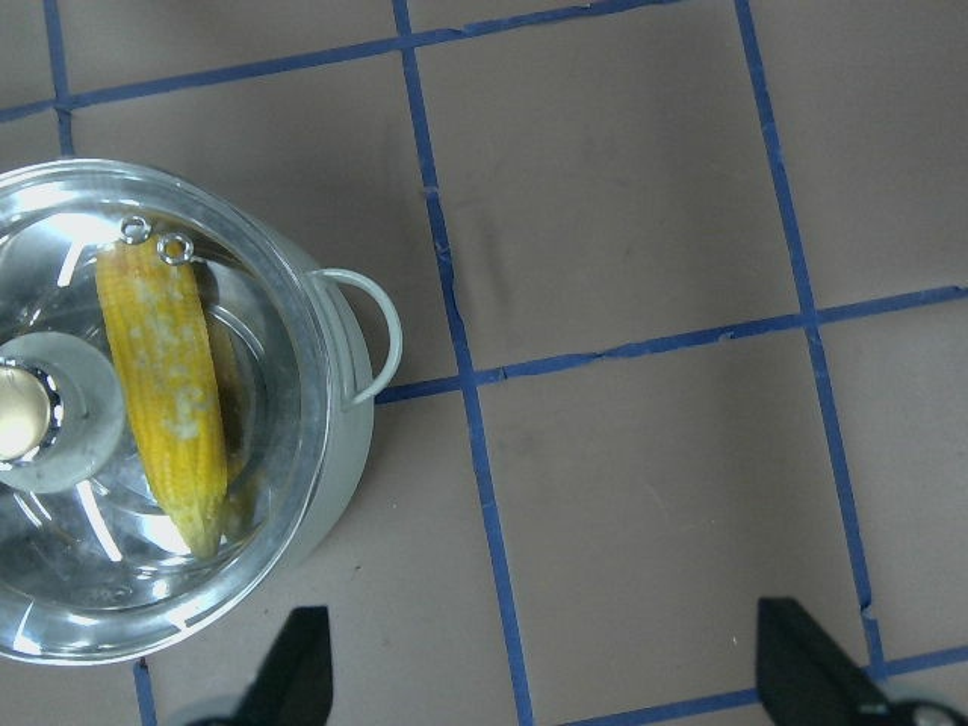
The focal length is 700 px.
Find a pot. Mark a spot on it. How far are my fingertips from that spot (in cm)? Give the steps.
Where the fingertips would meet: pixel (538, 616), depth ≈ 16.0 cm
Pot: pixel (106, 583), depth ≈ 37.6 cm
Ahead = object depth - fingertip depth = 37.6 - 16.0 = 21.6 cm
Right of the fingertips ≈ -21.6 cm
Down from the fingertips ≈ 6.0 cm
Total distance = √(ahead² + right² + down²) = √(21.6² + (-21.6)² + 6.0²) = 31.1 cm
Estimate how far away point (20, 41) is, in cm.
48.5
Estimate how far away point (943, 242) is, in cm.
47.7
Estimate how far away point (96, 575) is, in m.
0.380
